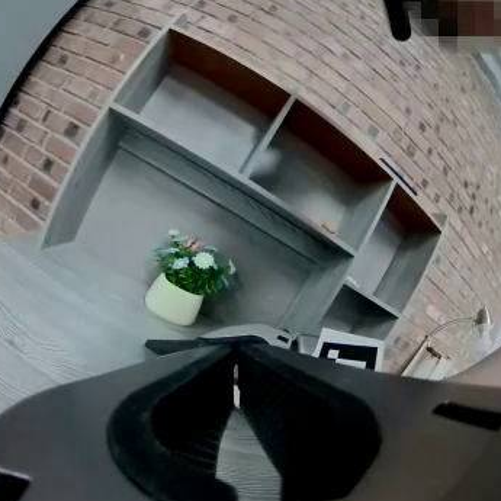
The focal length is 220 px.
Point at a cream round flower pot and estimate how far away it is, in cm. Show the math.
Location: (169, 302)
Edge pixels: (150, 289), (197, 316)
Size in the image = sqrt((197 - 150)**2 + (316 - 289)**2) = 54 px
Real size ~ 11.8 cm
Distance from the camera = focal length * real size / size in the image = 220 * 11.8 / 54 = 48.1 cm
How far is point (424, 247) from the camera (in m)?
0.530
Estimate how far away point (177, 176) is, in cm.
50.5
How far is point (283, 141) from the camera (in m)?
0.538
